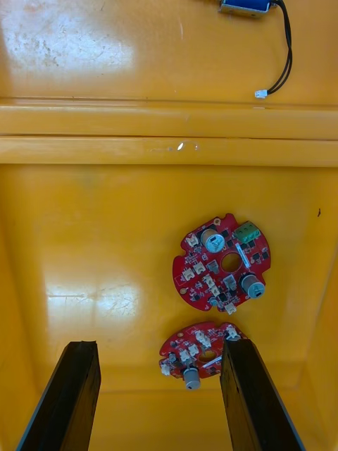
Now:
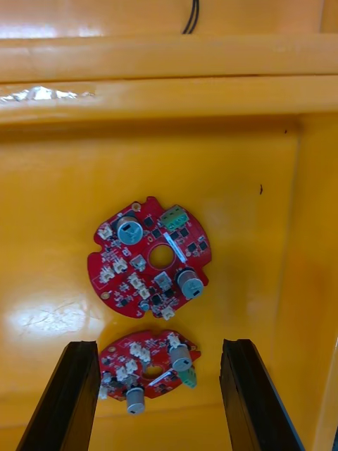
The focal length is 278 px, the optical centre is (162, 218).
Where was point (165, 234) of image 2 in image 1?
[236, 244]
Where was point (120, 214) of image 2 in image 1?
[203, 226]
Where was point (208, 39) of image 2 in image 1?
[315, 113]
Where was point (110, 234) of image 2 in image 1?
[197, 242]
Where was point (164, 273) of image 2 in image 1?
[231, 275]
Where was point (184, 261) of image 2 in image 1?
[248, 266]
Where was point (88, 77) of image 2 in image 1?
[224, 136]
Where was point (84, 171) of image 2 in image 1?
[178, 190]
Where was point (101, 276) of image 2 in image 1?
[183, 275]
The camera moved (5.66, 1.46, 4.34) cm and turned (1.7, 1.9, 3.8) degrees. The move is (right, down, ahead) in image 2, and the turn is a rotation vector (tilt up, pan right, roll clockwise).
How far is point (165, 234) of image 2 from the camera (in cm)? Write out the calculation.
In image 1: (236, 244)
Lens distortion: small
With the camera's turn undone = (236, 244) rotated by (-1.7, -1.9, -3.8) degrees = (228, 247)
Shift in x = 228 − 165 = 63 px
Pixels from centre = 228 − 162 = 66 px
Depth = (focal length × move right − pixels from centre × move ahead) ÷ shift = (278 × 5.66 − 66 × 4.34) ÷ 63 = (1573.48 − 286.44) ÷ 63 = 1287.04 ÷ 63 = 20.4 cm
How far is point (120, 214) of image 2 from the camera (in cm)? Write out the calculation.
In image 1: (203, 226)
Lens distortion: small
With the camera's turn undone = (203, 226) rotated by (-1.7, -1.9, -3.8) degrees = (194, 232)
Shift in x = 194 − 120 = 74 px
Pixels from centre = 194 − 162 = 32 px
Depth = (focal length × move right − pixels from centre × move ahead) ÷ shift = (278 × 5.66 − 32 × 4.34) ÷ 74 = (1573.48 − 138.88) ÷ 74 = 1434.6 ÷ 74 = 19.4 cm
